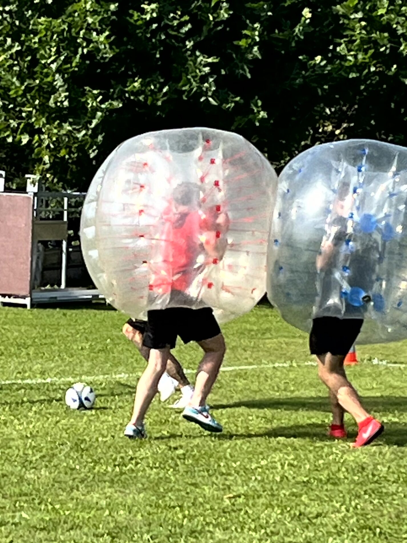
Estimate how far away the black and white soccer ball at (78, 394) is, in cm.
1198.4
